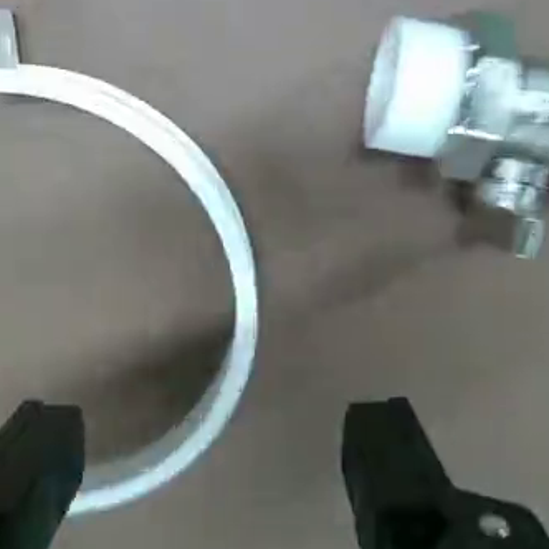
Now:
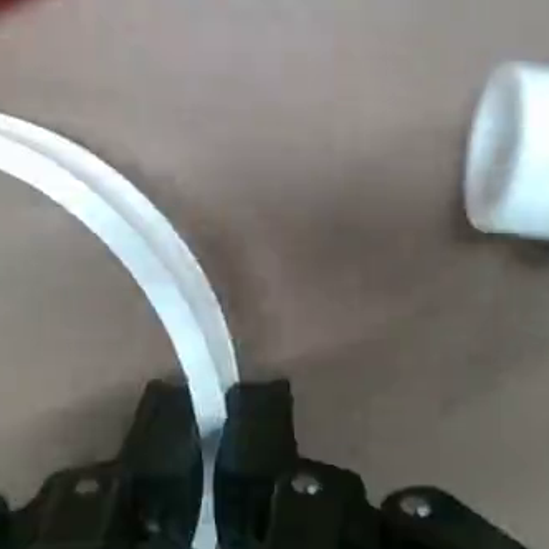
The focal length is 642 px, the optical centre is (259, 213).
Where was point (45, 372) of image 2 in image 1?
[21, 262]
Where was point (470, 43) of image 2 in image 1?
out of view
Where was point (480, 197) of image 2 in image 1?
[372, 123]
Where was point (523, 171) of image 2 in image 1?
[397, 100]
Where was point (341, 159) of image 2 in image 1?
[269, 91]
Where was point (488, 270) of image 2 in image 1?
[385, 186]
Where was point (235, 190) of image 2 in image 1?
[182, 114]
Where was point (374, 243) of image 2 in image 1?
[294, 162]
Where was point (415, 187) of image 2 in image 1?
[329, 116]
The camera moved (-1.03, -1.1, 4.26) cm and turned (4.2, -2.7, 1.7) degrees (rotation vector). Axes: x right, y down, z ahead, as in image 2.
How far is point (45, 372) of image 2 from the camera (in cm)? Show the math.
Match in image 1: (21, 262)
Lens distortion: small
With the camera's turn undone = (21, 262) rotated by (-4.2, 2.7, -1.7) degrees = (55, 315)
Disparity in y = 315 − 372 = -57 px
Pixels from centre = 315 − 213 = 102 px
Depth = (focal length × move down − pixels from centre × move ahead) / disparity = (642 × (-1.1) − 102 × 4.26) / (-57) = (-706.2 − 434.52) / (-57) = -1140.72 / (-57) = 20.0 cm
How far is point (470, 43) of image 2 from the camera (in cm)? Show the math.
Match in image 1: out of view, so can't triangulate
Estimated depth ≈ 17.6 cm
